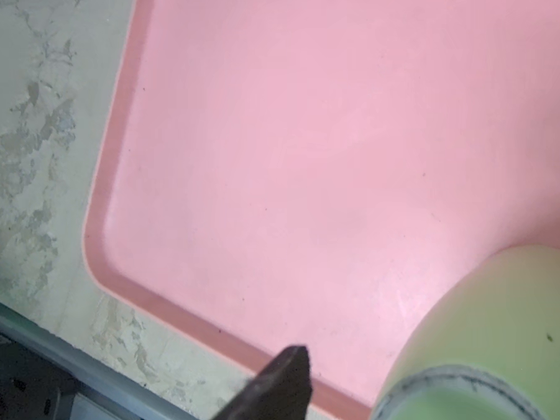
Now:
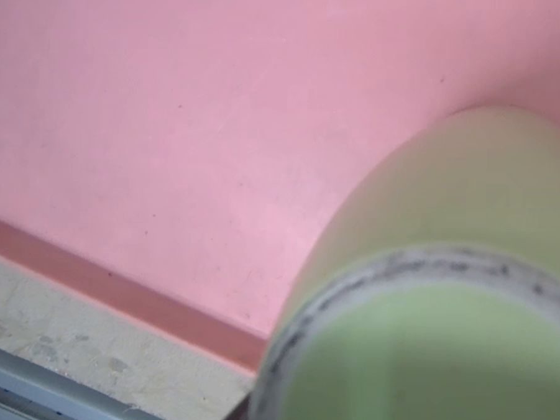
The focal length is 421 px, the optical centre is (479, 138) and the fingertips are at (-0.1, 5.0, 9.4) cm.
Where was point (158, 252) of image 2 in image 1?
[250, 313]
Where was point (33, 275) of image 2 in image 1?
[177, 333]
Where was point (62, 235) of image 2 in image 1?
[194, 304]
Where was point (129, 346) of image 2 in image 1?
[229, 387]
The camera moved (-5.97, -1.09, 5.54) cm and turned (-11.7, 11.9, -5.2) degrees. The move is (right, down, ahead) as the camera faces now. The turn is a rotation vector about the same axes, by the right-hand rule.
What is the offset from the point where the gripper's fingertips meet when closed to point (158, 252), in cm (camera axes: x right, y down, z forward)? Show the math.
Same point in image 1: (250, 313)
Lens distortion: small, but non-square pixels can throw off triangulation
Depth ≈ 17.5 cm
Right of the camera ≈ -13.4 cm
Down from the camera ≈ 4.5 cm
From the fingertips = (right, down, depth) − fingertips = (-13.4, 4.5, 17.5) − (-0.1, 5.0, 9.4) = (-13.3, -0.5, 8.1) cm
Would closing now pinch that exact spot? no
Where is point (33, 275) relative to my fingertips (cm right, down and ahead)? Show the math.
Same point in image 1: (177, 333)
Lens distortion: small, but non-square pixels can throw off triangulation
Depth ≈ 17.1 cm
Right of the camera ≈ -18.2 cm
Down from the camera ≈ 5.3 cm
From the fingertips = (right, down, depth) − fingertips = (-18.2, 5.3, 17.1) − (-0.1, 5.0, 9.4) = (-18.1, 0.3, 7.7) cm
Would closing now pinch that exact spot? no
